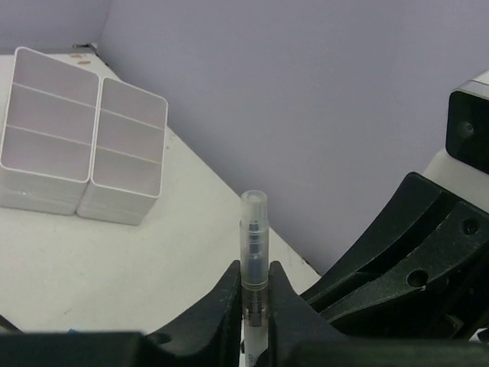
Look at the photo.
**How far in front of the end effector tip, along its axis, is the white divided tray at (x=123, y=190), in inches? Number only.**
10.8

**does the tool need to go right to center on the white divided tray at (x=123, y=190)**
no

